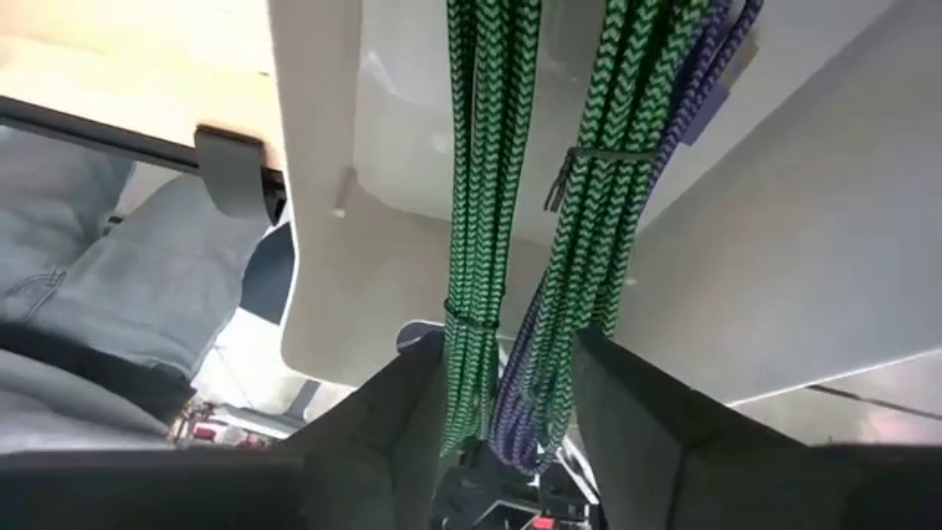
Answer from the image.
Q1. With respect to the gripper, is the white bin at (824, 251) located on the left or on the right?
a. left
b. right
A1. b

